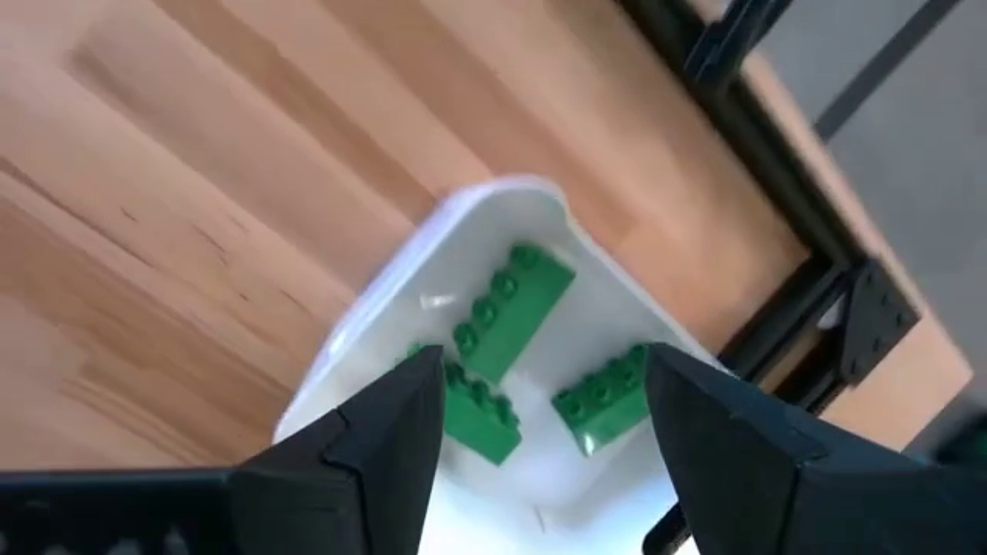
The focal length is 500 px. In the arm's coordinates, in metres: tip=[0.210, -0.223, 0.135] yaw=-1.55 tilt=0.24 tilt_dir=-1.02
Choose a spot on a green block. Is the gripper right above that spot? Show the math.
Green block: pixel (529, 284)
Spot straight below the gripper: (462, 249)
Gap right in the image ≈ 0.026 m
Gap up in the image ≈ -0.012 m
Image right, in the arm's axes = (cos(yaw), sin(yaw)) = (cos(-1.55), sin(-1.55)) = (0.021, -1.000)
Image up, in the arm's axes = (-sin(yaw), cos(yaw)) = (1.000, 0.021)
Move = gap right * image right + gap up * image up = 0.026 * (0.021, -1.000) + (-0.012) * (1.000, 0.021) = (-0.011, -0.026) m
New position = tip + move = (0.210, -0.223) + (-0.011, -0.026) = (0.199, -0.249) m
Length of the move = sqrt((-0.011)^2 + (-0.026)^2) = 0.028 m
Lined up (within 0.02 m)? 0.028 >= 0.02, so no
